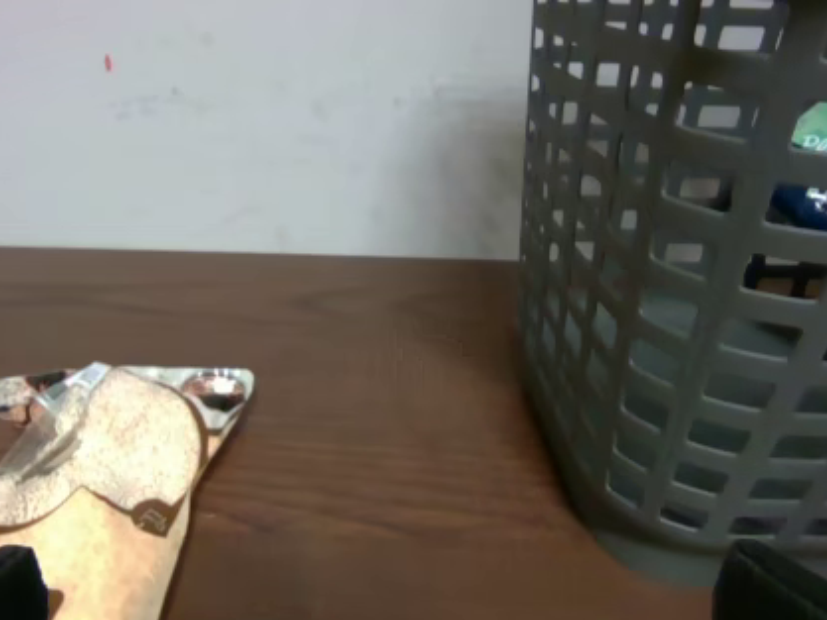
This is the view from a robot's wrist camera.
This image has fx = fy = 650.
### Which direction and how far sideways to align the fingertips with the cream snack pouch at x=80, y=498?
left 12.8cm

### Project the fingertip-to-cream snack pouch at x=80, y=498 vector onto the approach axis: how long is it?
~17.7cm

